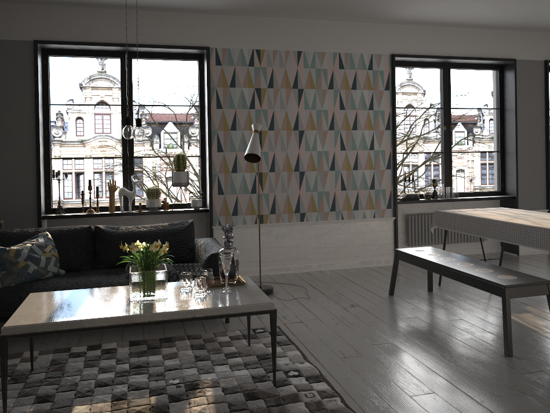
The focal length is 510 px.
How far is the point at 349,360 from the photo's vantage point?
11.4 ft

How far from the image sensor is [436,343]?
376 centimetres

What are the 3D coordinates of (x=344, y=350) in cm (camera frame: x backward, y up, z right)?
(-366, -100, 48)

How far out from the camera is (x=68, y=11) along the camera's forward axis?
17.3ft

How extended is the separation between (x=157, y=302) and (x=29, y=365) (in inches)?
43.1

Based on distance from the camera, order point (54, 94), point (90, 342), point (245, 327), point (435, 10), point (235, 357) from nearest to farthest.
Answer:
point (235, 357) < point (90, 342) < point (245, 327) < point (435, 10) < point (54, 94)

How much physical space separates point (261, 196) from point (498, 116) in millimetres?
3560

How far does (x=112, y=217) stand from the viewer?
584 centimetres

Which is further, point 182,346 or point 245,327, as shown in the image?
point 245,327

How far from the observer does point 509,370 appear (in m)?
3.27

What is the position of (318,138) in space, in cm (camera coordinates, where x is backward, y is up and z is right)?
(-611, 81, 52)

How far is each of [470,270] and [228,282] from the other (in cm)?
189

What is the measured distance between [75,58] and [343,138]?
106 feet

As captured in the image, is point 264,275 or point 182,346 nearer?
point 182,346

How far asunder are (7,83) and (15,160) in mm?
804

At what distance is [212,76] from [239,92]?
0.36 metres

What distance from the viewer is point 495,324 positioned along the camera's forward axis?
4153 mm

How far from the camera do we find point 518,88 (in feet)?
22.3

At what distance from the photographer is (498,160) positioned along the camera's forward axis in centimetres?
704

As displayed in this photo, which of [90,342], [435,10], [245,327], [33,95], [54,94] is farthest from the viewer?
[54,94]

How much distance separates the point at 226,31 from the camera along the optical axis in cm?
572

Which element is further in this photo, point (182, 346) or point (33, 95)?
point (33, 95)

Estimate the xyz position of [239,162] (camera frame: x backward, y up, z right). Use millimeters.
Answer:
(-5886, 512, -408)
